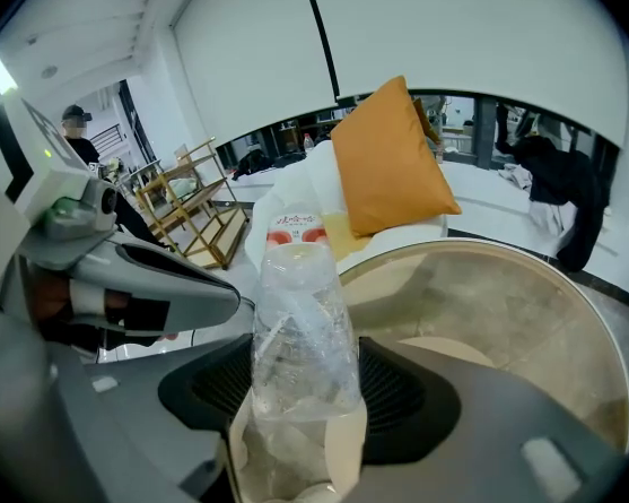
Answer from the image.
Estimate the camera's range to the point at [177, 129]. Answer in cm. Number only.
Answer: 157.2
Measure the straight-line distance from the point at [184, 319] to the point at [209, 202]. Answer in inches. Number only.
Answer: 104.3
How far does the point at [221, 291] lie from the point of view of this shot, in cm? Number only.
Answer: 10.5
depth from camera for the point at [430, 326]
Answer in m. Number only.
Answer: 0.358
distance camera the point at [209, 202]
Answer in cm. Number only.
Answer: 217.8
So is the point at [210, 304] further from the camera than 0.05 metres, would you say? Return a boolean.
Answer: true
